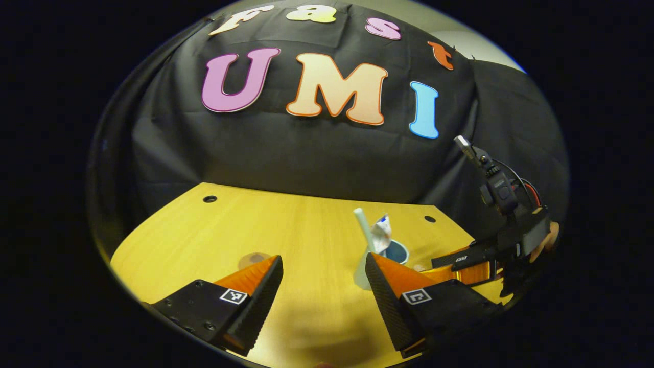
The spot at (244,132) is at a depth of 18.7 inches.
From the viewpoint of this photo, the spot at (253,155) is 20.5 inches away.
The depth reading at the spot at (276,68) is 15.3 inches.
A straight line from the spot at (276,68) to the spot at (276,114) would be 7.8 inches long.
